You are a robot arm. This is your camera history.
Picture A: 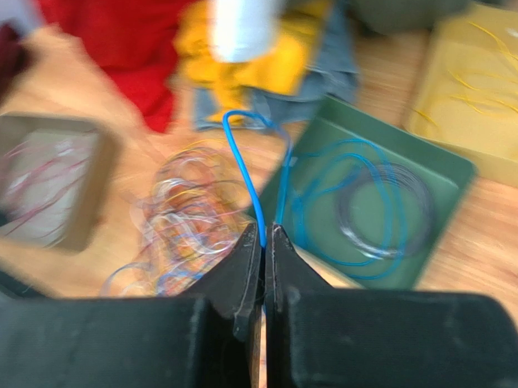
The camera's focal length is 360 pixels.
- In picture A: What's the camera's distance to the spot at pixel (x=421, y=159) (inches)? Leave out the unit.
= 17.3
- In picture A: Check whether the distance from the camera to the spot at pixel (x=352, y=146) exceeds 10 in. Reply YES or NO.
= YES
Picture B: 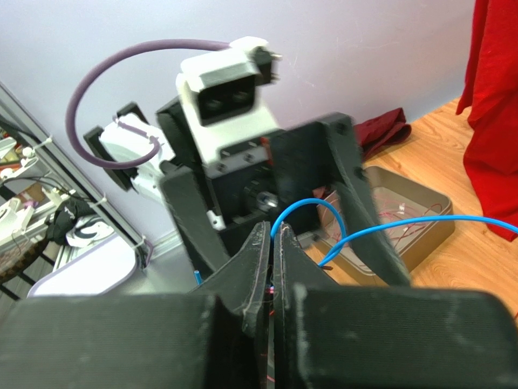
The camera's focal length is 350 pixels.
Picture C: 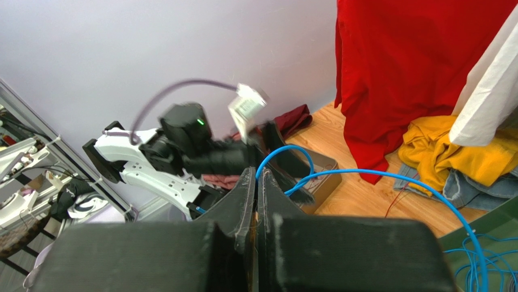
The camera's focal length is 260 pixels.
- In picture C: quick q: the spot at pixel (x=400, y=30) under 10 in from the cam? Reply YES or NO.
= NO
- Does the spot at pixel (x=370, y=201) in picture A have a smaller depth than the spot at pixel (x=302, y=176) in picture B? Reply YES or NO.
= NO
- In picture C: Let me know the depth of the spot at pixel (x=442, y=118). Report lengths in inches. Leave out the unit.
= 23.1
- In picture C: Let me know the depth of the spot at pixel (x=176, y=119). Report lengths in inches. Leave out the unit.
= 14.4
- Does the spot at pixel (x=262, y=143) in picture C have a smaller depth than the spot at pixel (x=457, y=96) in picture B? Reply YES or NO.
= YES
